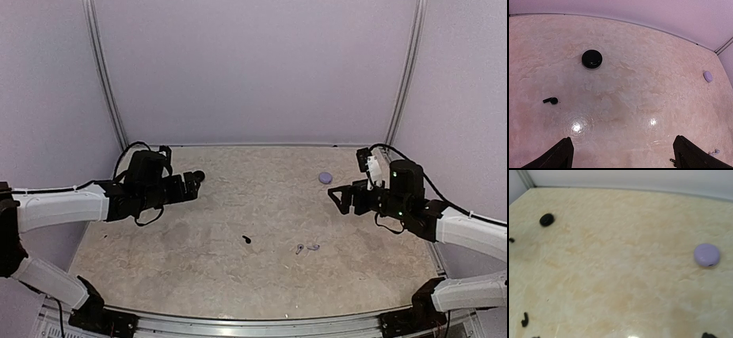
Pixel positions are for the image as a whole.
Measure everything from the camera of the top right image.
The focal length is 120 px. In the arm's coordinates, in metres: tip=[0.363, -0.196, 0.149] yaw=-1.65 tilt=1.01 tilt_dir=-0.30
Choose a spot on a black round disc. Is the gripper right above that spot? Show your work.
Black round disc: at (592, 58)
Spot straight below the gripper: (598, 146)
Offset right in the image ~ -0.030 m
Offset up in the image ~ 0.184 m
Image right, in the arm's axes = (cos(yaw), sin(yaw)) = (cos(-1.65), sin(-1.65)) = (-0.079, -0.997)
Image up, in the arm's axes = (-sin(yaw), cos(yaw)) = (0.997, -0.079)
Move = offset right * image right + offset up * image up = -0.030 * (-0.079, -0.997) + 0.184 * (0.997, -0.079) = (0.186, 0.015) m
Target = tip + move = (0.363, -0.196) + (0.186, 0.015) = (0.549, -0.181) m
Distance to move = sqrt(0.186**2 + 0.015**2) = 0.187 m
Lined up (within 0.02 m)? 0.187 >= 0.02, so no
